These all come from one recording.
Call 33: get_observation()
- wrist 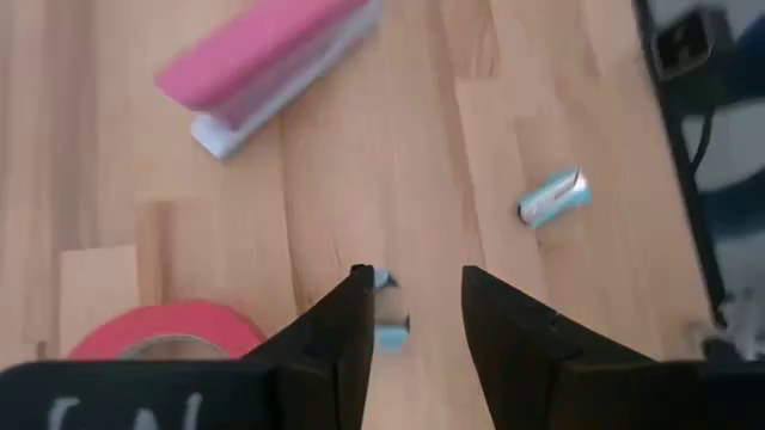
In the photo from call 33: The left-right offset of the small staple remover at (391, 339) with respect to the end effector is 0.7 cm to the left.
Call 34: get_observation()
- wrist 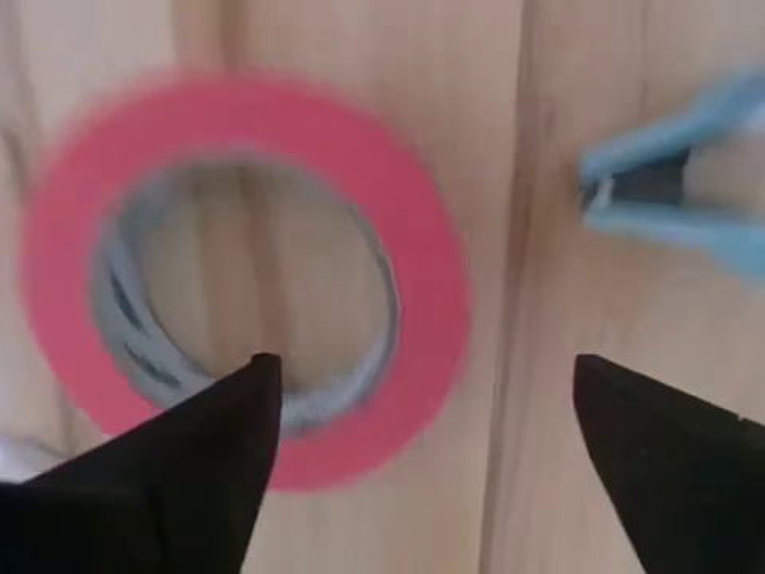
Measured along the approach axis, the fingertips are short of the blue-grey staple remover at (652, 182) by 3.7 cm.
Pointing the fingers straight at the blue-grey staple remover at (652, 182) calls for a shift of 5.8 cm to the right and 3.7 cm up.
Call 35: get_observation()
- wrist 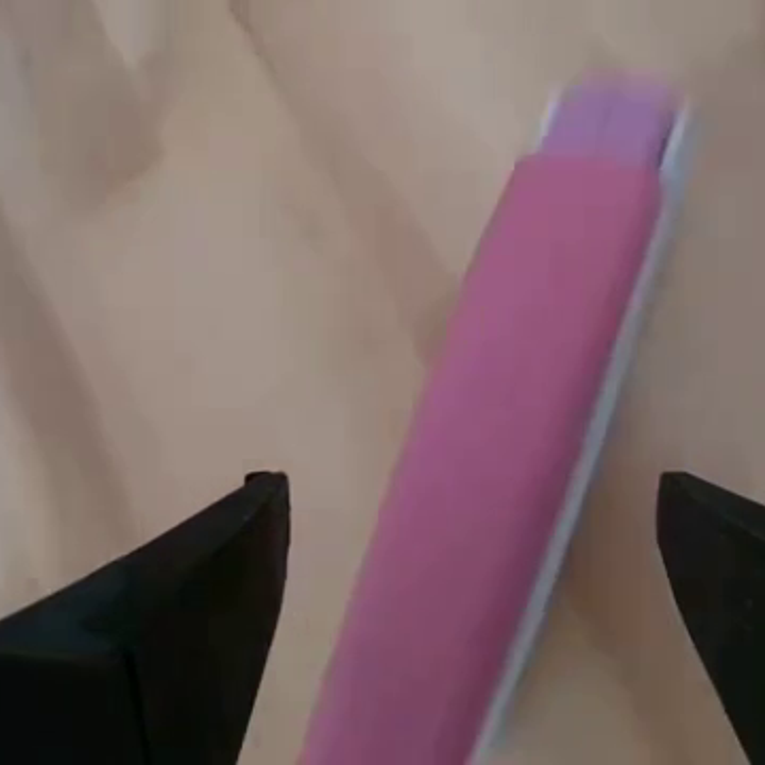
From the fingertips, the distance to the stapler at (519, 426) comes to 2.5 cm.
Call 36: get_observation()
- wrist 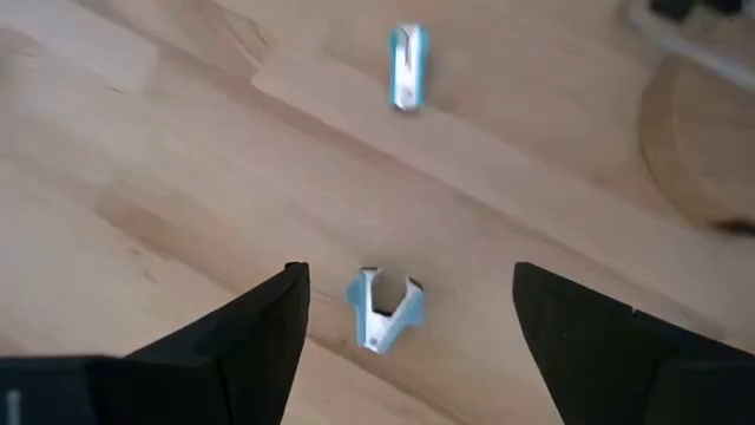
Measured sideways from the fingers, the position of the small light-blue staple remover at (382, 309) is 0.9 cm to the left.
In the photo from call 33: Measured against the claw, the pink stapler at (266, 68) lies left.
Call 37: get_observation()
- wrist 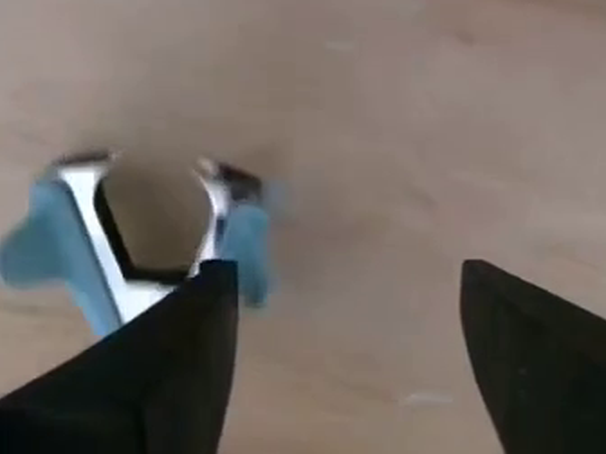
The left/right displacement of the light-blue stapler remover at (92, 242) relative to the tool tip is 5.3 cm to the left.
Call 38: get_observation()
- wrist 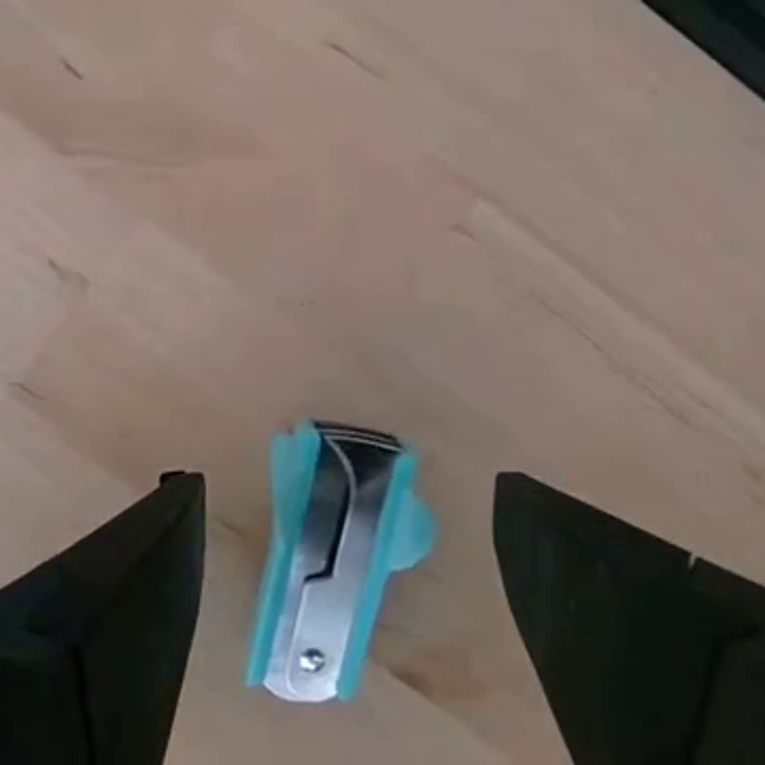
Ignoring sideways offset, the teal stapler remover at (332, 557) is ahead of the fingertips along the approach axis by 1.3 cm.
